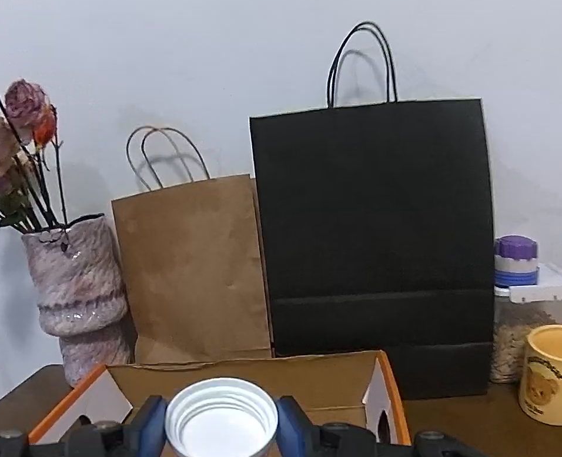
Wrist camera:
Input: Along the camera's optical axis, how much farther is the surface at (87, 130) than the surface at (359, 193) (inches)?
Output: 6.0 in more distance.
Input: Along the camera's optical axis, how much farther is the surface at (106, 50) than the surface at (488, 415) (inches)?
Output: 6.8 in more distance.
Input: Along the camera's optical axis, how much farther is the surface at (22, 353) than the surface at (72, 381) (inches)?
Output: 5.9 in more distance.
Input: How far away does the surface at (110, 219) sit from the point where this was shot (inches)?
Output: 24.4 in or so.
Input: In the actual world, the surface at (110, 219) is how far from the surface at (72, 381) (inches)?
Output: Best guess: 9.8 in.
